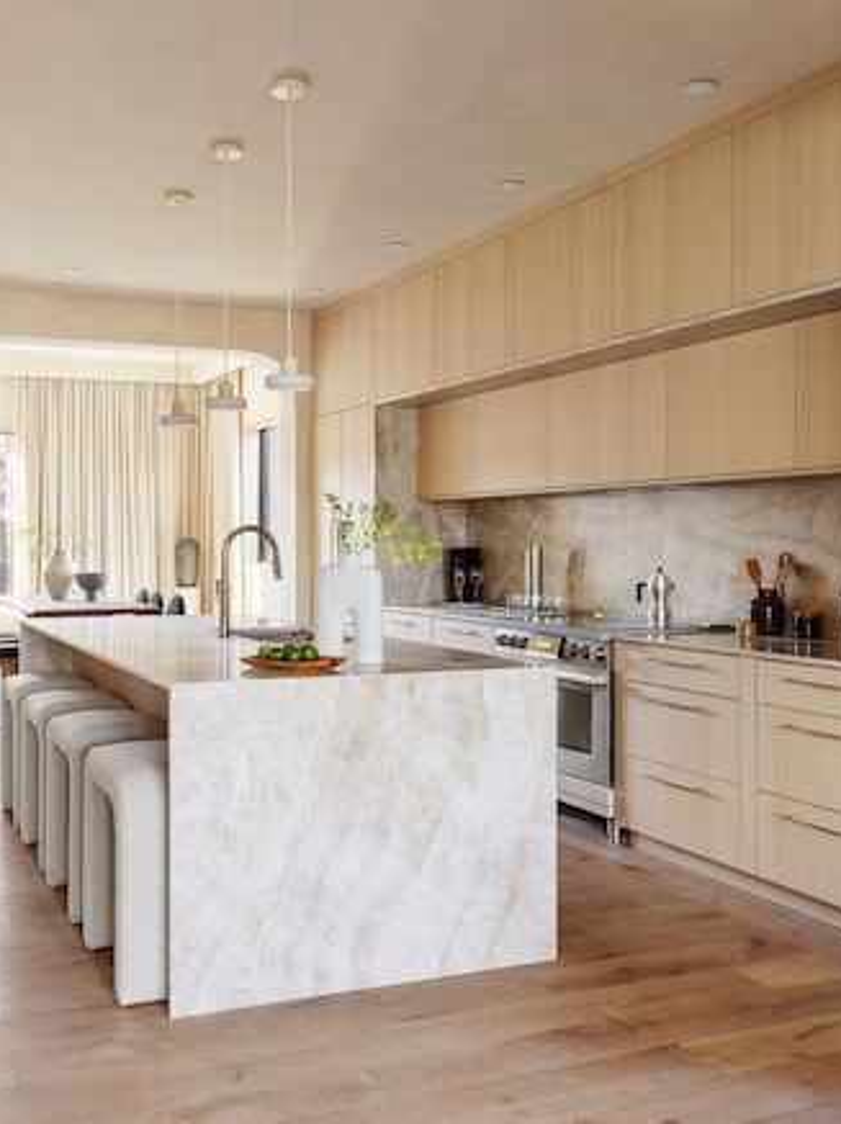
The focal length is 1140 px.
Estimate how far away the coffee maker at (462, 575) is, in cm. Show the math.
Edges: (465, 546), (464, 604)
Real span ≈ 33.6 cm
Span in pixels = √((465 − 464)² + (604 − 546)²) = 58 px
Depth = focal length × real span ÷ span in pixels = 1140 × 33.6 ÷ 58 = 660.4 cm
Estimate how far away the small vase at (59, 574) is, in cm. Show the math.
Edges: (58, 547), (58, 601)
Real span ≈ 39.8 cm
Span in pixels = 601 − 547 = 54 px
Depth = focal length × real span ÷ span in pixels = 1140 × 39.8 ÷ 54 = 840.2 cm
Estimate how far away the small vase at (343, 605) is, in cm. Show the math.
Edges: (357, 552), (355, 665)
Real span ≈ 32.4 cm
Span in pixels = √((357 − 355)² + (665 − 552)²) = 113 px
Depth = focal length × real span ÷ span in pixels = 1140 × 32.4 ÷ 113 = 326.9 cm
